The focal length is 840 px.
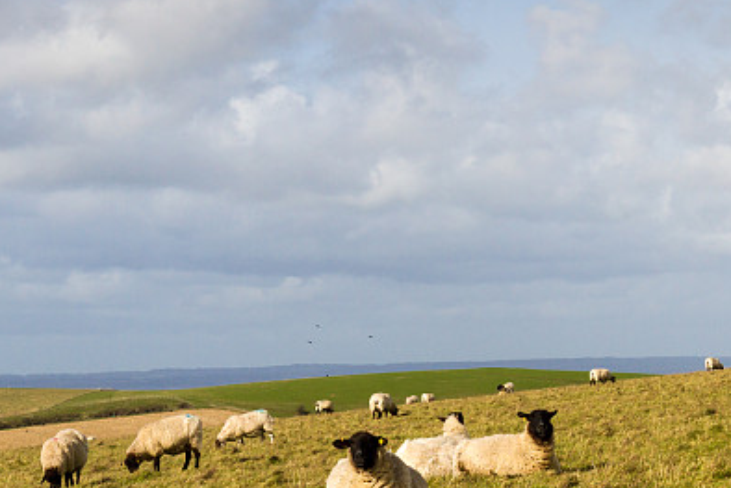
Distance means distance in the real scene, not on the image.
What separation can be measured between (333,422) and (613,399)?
13.8m

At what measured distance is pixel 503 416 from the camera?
103 ft

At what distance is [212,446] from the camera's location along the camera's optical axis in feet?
115

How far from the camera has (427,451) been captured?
17.6 metres

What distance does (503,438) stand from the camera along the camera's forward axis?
55.2ft

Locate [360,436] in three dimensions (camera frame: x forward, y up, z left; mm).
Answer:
(14193, -3265, 41)

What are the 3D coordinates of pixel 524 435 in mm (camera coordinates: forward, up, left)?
(16717, -3881, -3237)

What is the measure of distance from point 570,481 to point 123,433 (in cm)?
4804

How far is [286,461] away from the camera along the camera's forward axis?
24.0 metres

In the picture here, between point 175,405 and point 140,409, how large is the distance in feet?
14.1

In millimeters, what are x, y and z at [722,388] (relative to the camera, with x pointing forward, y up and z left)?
(31310, -5645, -13860)

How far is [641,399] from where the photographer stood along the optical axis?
104 feet

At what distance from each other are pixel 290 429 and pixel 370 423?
4047 mm

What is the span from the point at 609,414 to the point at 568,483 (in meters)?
13.8

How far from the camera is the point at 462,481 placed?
16032mm

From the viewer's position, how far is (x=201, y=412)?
222ft

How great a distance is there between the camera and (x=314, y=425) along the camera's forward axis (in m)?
39.1
